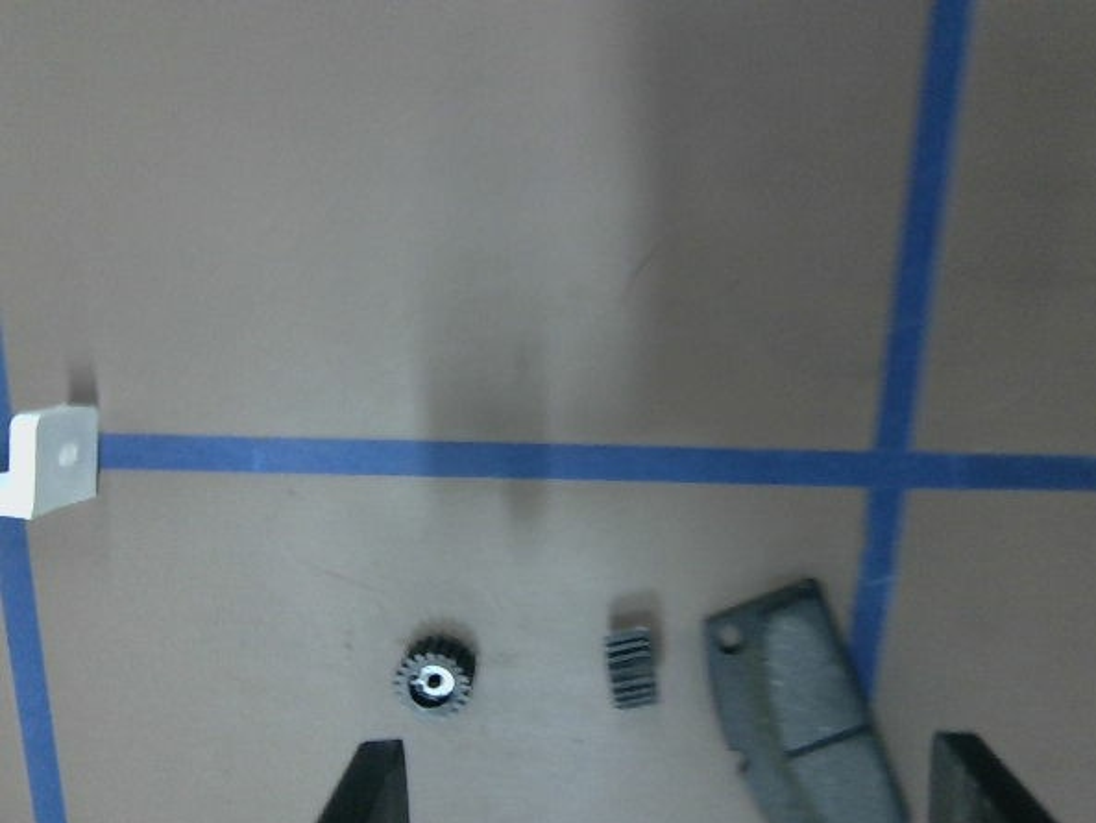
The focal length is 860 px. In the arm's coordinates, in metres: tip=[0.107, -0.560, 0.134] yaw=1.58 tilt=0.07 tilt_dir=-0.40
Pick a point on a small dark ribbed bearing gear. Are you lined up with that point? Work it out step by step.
Small dark ribbed bearing gear: at (625, 648)
Going straight down, the gripper lands at: (647, 556)
Error right in the image ~ -0.007 m
Error up in the image ~ -0.031 m
Image right, in the arm's axes = (cos(yaw), sin(yaw)) = (cos(1.58), sin(1.58)) = (-0.009, 1.000)
Image up, in the arm's axes = (-sin(yaw), cos(yaw)) = (-1.000, -0.009)
Move = error right * image right + error up * image up = -0.007 * (-0.009, 1.000) + (-0.031) * (-1.000, -0.009) = (0.031, -0.007) m
Goal = tip + move = (0.107, -0.560) + (0.031, -0.007) = (0.138, -0.567) m
Distance to move = sqrt(0.031**2 + (-0.007)**2) = 0.032 m
Lined up (within 0.02 m)? 0.032 >= 0.02, so no
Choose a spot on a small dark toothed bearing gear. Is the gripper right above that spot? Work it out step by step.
Small dark toothed bearing gear: at (437, 670)
Going straight down, the gripper lands at: (647, 556)
Error right in the image ~ -0.069 m
Error up in the image ~ -0.035 m
Image right, in the arm's axes = (cos(yaw), sin(yaw)) = (cos(1.58), sin(1.58)) = (-0.009, 1.000)
Image up, in the arm's axes = (-sin(yaw), cos(yaw)) = (-1.000, -0.009)
Move = error right * image right + error up * image up = -0.069 * (-0.009, 1.000) + (-0.035) * (-1.000, -0.009) = (0.036, -0.069) m
Goal = tip + move = (0.107, -0.560) + (0.036, -0.069) = (0.143, -0.629) m
Distance to move = sqrt(0.036**2 + (-0.069)**2) = 0.078 m
Lined up (within 0.02 m)? 0.078 >= 0.02, so no
